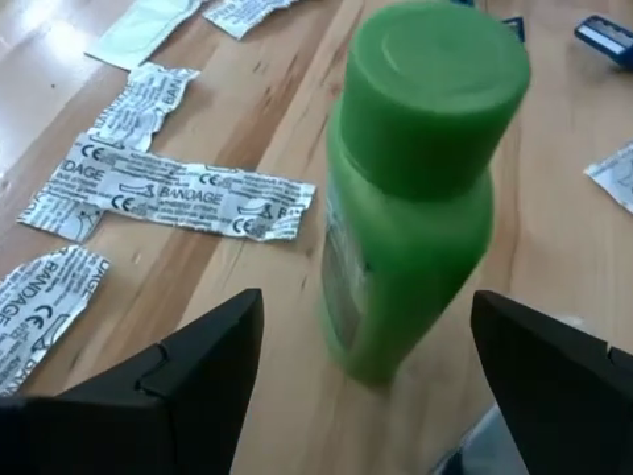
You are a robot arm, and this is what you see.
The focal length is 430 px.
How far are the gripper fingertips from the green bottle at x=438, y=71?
69 millimeters in a straight line.

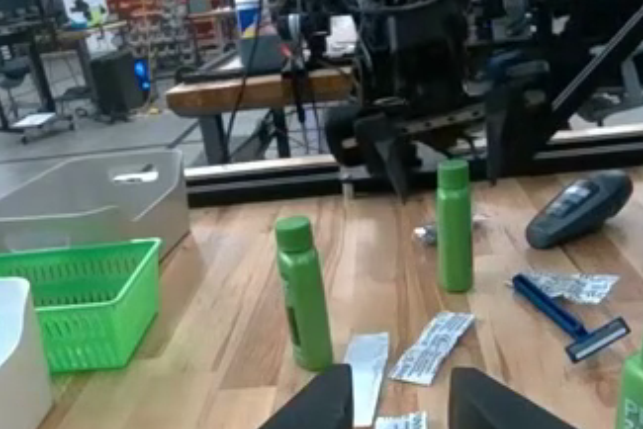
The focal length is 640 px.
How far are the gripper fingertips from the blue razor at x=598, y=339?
317 millimeters in a straight line.

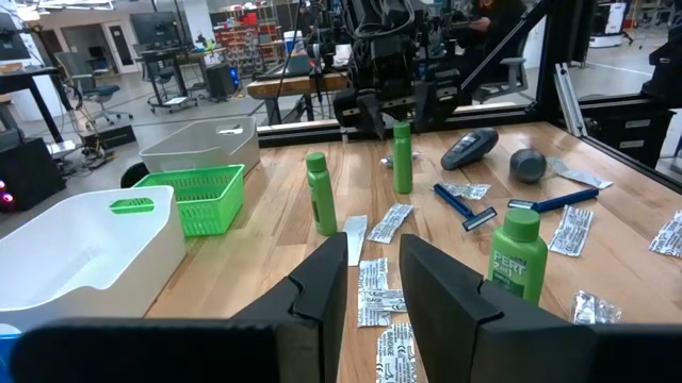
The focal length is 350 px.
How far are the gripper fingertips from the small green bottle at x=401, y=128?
364 millimeters in a straight line.

